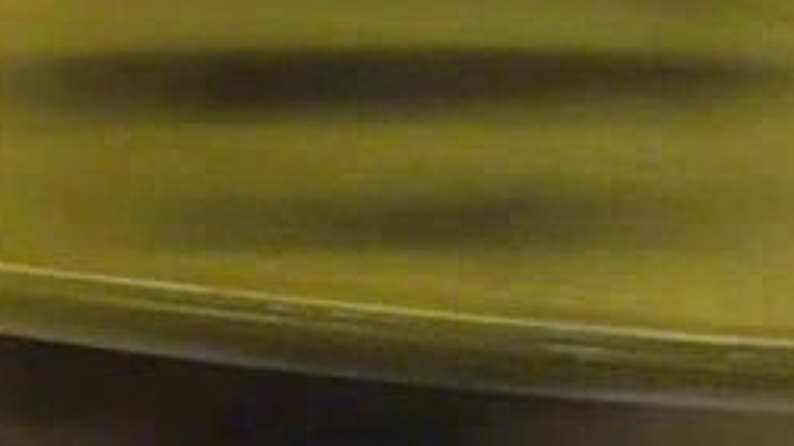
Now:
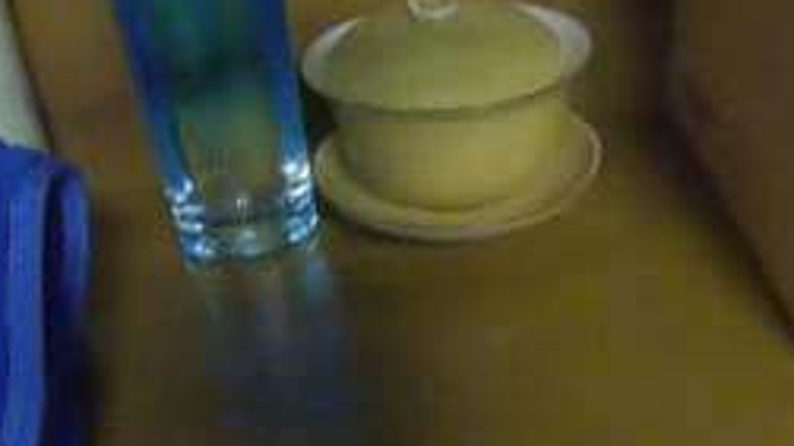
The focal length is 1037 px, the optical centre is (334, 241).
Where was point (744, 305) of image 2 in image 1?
out of view
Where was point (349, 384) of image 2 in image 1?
out of view
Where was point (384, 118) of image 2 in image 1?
out of view
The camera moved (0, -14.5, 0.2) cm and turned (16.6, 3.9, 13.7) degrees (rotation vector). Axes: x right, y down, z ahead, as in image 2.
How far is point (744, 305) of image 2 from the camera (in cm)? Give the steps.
Same point in image 1: out of view, so can't triangulate
Estimated depth ≈ 27.8 cm
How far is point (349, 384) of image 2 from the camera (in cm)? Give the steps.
Same point in image 1: out of view, so can't triangulate
Estimated depth ≈ 27.4 cm
